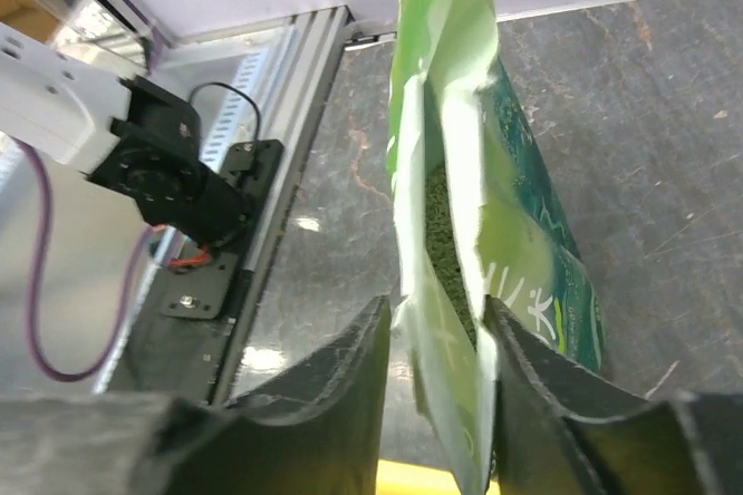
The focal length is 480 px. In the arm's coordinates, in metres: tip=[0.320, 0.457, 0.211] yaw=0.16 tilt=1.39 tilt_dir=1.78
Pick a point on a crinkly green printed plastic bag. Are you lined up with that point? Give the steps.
Crinkly green printed plastic bag: pixel (481, 230)
Where the gripper would land, going straight down: (435, 307)
Gap right in the image ≈ 0.019 m
Gap up in the image ≈ 0.013 m
Image right, in the arm's axes = (cos(yaw), sin(yaw)) = (cos(0.16), sin(0.16)) = (0.987, 0.159)
Image up, in the arm's axes = (-sin(yaw), cos(yaw)) = (-0.159, 0.987)
Move = gap right × image right + gap up × image up = 0.019 × (0.987, 0.159) + 0.013 × (-0.159, 0.987) = (0.017, 0.016) m
Goal = tip + move = (0.320, 0.457) + (0.017, 0.016) = (0.337, 0.473) m
Distance to move = √(0.017² + 0.016²) = 0.023 m
Lined up (within 0.02 m)? 0.023 ≥ 0.02, so no
